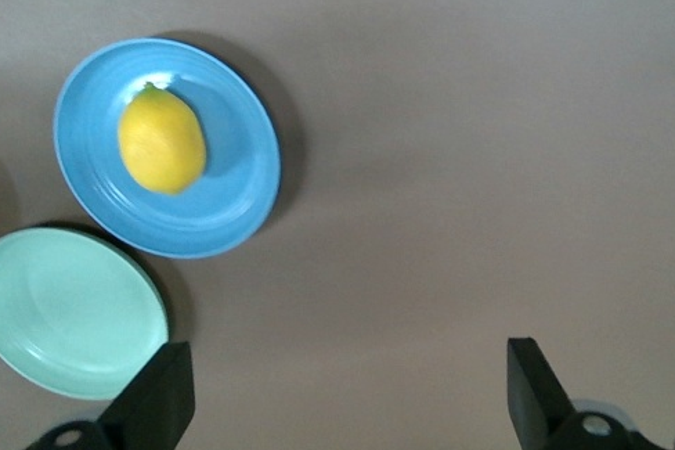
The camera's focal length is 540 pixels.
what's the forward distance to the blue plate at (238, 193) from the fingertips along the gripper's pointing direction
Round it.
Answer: 12 inches
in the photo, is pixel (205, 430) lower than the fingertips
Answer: yes
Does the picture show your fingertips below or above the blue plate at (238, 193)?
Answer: below
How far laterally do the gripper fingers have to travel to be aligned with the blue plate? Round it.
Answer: 5 inches to the left
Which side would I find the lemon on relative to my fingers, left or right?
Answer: left
